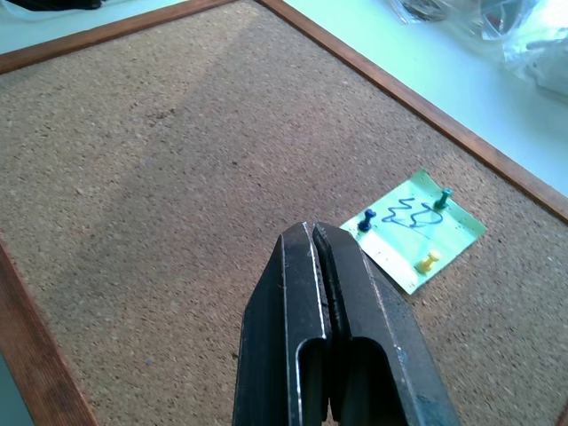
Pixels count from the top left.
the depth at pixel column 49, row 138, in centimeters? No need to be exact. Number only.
22

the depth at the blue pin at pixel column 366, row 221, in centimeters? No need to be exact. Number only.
20

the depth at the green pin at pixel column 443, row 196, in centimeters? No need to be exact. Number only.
21

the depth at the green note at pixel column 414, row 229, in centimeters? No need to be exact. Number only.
20

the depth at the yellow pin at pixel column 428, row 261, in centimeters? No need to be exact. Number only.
19

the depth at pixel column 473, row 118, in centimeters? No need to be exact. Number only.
28

